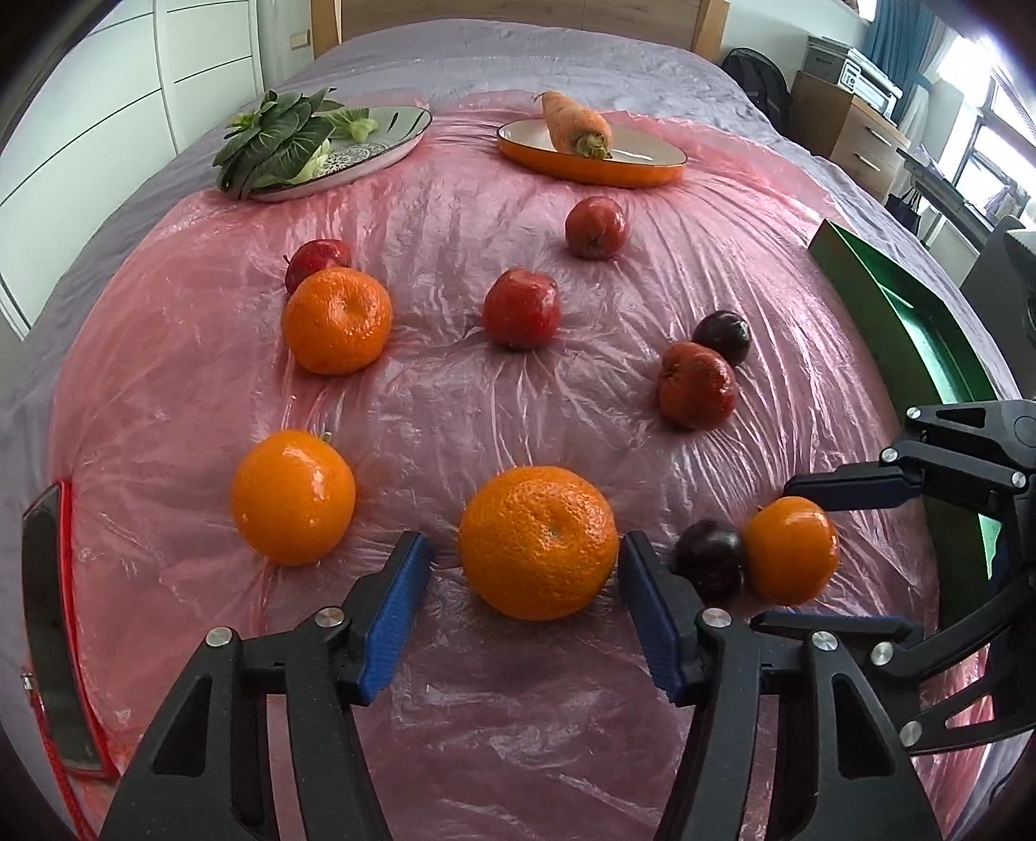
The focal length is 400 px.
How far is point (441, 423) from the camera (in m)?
0.13
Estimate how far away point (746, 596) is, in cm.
11.2
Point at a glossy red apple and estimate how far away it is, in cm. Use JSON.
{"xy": [595, 226], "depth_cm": 17.6}
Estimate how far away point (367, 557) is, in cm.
11.1
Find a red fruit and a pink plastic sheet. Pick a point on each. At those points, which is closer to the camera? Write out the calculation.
Red fruit: at (523, 302), depth ≈ 14.4 cm
Pink plastic sheet: at (505, 728), depth ≈ 8.5 cm
Comparison: 8.5 < 14.4
Closer: pink plastic sheet
